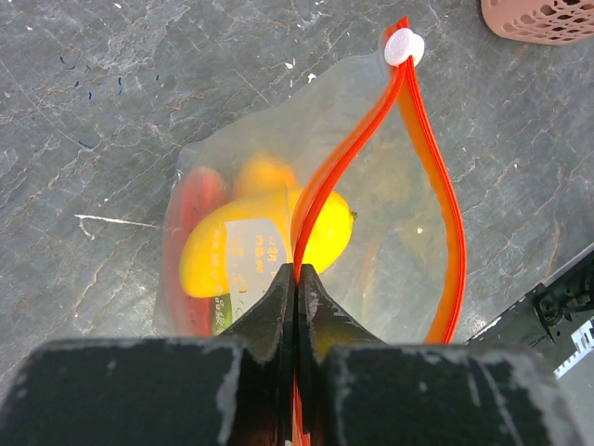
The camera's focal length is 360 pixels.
How far off is the zip-top bag at 408,269 from whoever took this picture, in cm? Number only. (Use "null" if it's out of view.)
40.4
How far away does the yellow oblong fruit sit from the point where this was shot, in cm? Number only. (Use "null" if it's out of view.)
24.3
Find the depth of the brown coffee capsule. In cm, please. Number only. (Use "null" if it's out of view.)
null
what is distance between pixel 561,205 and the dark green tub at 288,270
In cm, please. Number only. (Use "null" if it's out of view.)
null
